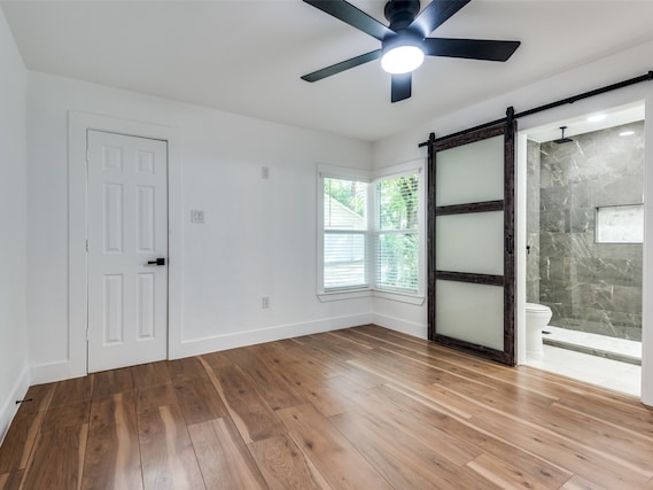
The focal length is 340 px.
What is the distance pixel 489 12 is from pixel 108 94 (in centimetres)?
297

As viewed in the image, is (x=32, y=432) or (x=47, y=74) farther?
(x=47, y=74)

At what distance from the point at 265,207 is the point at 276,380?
185 centimetres

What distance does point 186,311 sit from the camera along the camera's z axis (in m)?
3.23

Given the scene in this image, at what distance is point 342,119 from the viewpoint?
3.73m

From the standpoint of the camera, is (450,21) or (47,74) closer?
(450,21)

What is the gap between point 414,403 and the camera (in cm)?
231

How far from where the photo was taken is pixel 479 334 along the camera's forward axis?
3.32 m

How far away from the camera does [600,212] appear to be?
165 inches

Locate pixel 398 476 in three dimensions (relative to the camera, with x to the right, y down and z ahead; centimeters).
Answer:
(34, 109, 158)

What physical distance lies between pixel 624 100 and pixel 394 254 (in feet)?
8.46

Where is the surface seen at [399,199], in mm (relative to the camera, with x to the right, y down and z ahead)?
(930, -584, 4285)

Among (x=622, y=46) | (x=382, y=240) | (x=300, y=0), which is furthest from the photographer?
(x=382, y=240)

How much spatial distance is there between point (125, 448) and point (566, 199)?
5251mm

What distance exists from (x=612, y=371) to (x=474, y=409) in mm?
1732

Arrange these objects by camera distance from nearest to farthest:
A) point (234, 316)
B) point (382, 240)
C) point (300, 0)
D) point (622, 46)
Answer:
point (300, 0)
point (622, 46)
point (234, 316)
point (382, 240)

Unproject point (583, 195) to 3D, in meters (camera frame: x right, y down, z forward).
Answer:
(3.25, -0.62, 4.30)

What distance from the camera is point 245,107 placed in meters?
3.35

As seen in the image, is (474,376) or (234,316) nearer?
(474,376)

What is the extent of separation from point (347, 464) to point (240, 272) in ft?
7.52

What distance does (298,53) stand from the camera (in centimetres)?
238

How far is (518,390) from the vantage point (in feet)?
8.27

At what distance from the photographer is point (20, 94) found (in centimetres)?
241
